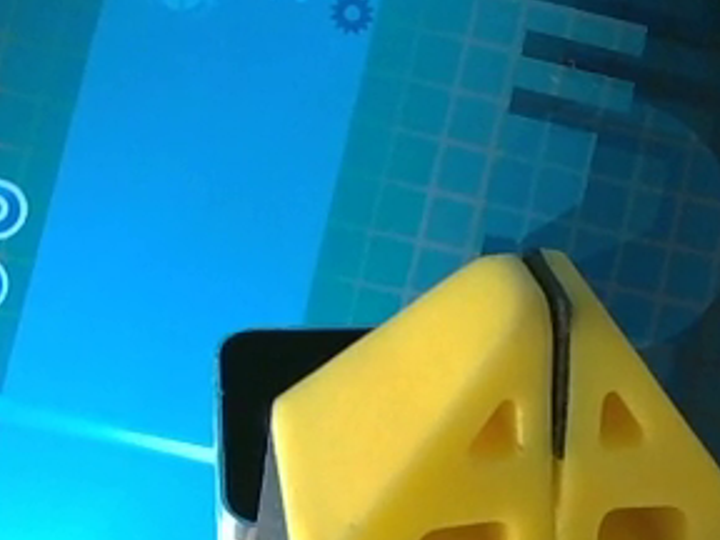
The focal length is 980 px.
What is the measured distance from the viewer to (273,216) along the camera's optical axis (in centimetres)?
71.3

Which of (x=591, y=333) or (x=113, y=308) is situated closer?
(x=591, y=333)

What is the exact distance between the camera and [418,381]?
10.0 cm

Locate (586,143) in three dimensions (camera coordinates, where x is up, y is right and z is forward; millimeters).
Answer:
(91, 162, 692)

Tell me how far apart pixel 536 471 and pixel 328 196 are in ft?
2.038

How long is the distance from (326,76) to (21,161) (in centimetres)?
22.0

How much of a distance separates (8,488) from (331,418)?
663mm

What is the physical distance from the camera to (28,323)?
0.723 metres

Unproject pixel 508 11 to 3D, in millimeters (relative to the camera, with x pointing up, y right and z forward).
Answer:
(186, 108, 709)

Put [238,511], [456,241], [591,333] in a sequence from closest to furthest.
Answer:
[591,333], [238,511], [456,241]

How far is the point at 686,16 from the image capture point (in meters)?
0.693

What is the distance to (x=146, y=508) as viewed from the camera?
2.298 feet

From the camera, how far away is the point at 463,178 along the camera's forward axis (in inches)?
27.57

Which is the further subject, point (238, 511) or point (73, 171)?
point (73, 171)

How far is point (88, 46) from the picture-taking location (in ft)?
2.427

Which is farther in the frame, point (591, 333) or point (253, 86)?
point (253, 86)

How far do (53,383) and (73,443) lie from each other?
4.4 cm

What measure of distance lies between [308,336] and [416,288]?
0.502 meters

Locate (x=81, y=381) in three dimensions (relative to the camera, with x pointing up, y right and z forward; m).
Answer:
(-0.078, -0.189, 0.715)

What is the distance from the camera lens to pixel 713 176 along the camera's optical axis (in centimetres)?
67.9

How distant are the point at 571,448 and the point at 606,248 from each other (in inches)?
24.02

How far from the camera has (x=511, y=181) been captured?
69.6 cm

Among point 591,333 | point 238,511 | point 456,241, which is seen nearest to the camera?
point 591,333
